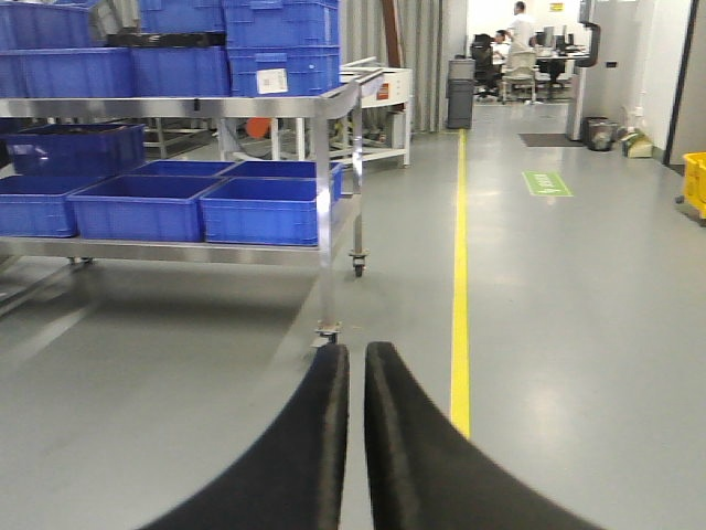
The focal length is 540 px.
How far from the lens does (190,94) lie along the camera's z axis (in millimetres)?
1873

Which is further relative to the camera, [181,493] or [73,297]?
[73,297]

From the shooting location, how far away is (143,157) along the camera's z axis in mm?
2502

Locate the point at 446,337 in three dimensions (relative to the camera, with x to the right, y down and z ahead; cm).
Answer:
(34.2, 33.1, 197.0)

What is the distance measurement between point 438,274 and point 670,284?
97.7cm

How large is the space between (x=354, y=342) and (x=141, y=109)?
3.443 feet

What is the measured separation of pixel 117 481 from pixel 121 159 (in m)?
1.422

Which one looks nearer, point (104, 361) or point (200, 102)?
point (200, 102)

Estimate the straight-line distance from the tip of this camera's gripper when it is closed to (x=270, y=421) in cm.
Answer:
155.2

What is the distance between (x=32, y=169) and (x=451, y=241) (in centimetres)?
198.9

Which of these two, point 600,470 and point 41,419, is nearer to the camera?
point 600,470

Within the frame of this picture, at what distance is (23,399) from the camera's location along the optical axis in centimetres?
170.2

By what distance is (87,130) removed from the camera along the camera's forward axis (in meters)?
2.324

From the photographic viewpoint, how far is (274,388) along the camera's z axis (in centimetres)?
173.6

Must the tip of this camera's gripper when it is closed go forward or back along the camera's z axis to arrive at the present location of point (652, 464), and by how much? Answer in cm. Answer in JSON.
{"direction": "forward", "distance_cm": 124.5}

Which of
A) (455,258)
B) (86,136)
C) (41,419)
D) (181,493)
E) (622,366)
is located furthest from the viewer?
(455,258)

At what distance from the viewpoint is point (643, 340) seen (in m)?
1.923

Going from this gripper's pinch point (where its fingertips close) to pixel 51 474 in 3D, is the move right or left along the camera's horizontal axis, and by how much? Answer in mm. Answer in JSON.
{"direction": "left", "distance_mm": 761}

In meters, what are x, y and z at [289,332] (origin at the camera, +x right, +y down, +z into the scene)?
(-0.235, 0.331, 2.068)

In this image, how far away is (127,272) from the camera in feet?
8.687

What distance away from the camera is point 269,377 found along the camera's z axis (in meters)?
1.790

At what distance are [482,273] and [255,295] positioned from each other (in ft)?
3.382

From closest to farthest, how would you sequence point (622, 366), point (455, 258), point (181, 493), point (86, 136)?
point (181, 493), point (622, 366), point (86, 136), point (455, 258)

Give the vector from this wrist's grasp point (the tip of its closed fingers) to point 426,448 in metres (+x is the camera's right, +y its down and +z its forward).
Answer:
(0.010, -0.002, -0.044)

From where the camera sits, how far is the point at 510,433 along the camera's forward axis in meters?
1.485

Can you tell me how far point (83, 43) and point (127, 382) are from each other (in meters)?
1.360

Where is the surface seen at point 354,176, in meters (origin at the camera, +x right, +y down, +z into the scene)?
(0.014, -0.301, 2.354)
